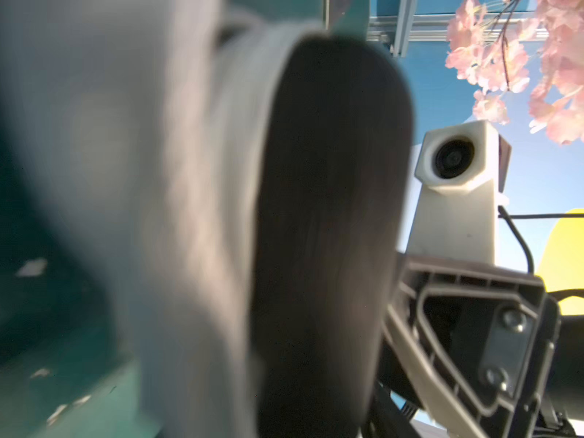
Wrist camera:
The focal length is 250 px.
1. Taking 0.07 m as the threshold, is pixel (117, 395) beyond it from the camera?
Yes.
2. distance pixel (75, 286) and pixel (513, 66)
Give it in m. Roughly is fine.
0.60 m.
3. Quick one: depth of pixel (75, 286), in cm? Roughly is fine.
9 cm.
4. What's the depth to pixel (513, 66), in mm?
413 mm.
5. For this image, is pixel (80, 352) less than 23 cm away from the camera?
Yes.
